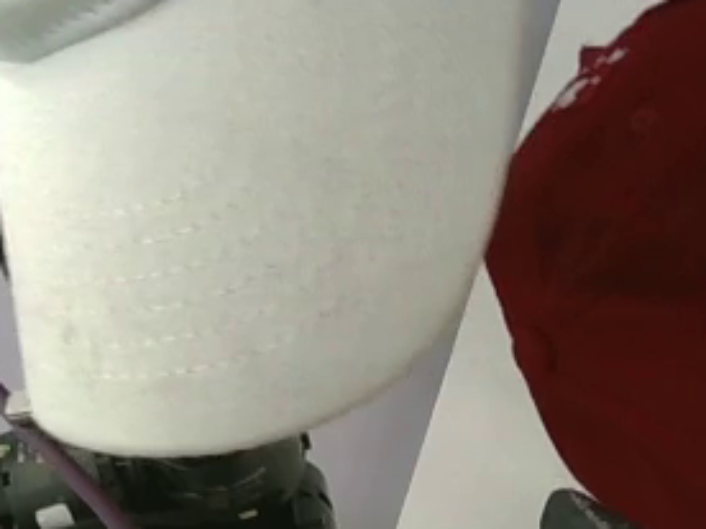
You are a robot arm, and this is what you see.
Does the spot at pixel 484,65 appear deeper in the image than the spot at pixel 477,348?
Nope.
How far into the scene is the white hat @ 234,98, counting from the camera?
Approximately 6.5 in.
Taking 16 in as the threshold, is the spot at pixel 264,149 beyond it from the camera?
Nope.
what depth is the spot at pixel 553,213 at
Approximately 11.5 in.
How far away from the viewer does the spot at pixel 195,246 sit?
Approximately 6.6 in.
